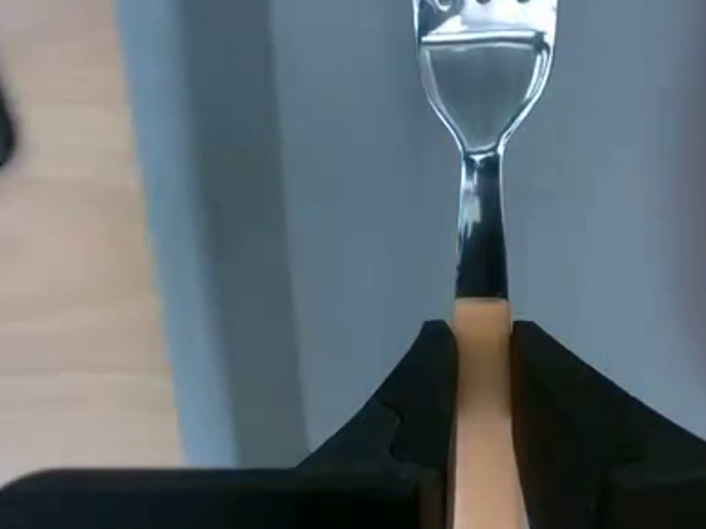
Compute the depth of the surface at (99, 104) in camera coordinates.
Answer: It's about 11.0cm away.
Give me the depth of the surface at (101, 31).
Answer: The camera is 10.6cm from the surface at (101, 31).
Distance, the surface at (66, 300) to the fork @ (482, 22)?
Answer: Looks like 9.5cm.
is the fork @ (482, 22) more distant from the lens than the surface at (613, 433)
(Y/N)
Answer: Y
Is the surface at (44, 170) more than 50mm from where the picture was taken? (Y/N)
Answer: Y
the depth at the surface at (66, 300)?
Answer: The camera is 12.2cm from the surface at (66, 300).
